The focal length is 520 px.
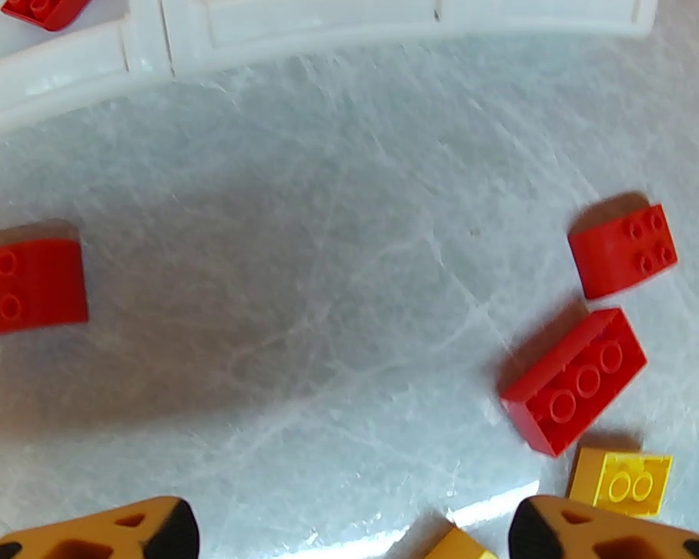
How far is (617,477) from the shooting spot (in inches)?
7.55

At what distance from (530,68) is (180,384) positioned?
0.22 m

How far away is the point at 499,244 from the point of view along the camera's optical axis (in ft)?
0.71

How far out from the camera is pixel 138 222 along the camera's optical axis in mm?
188

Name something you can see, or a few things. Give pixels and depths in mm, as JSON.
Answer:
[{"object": "containers", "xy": [311, 11], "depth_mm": 168}]

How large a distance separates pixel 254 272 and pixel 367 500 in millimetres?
101

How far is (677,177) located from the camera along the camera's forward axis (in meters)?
0.24

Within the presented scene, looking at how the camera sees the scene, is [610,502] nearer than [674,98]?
Yes

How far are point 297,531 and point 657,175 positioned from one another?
251 millimetres

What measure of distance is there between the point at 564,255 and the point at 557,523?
0.546 ft

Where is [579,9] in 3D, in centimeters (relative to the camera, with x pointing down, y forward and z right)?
(-12.5, 19.8, 10.9)

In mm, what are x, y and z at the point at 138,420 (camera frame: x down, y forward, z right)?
(55, 180, -80)

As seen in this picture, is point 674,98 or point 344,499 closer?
point 344,499

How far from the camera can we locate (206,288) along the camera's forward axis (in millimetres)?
191

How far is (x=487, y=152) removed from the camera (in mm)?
220

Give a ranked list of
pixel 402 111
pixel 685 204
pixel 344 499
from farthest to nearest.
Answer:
pixel 685 204 > pixel 402 111 > pixel 344 499

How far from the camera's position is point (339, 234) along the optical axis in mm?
203

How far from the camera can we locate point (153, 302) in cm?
18.6
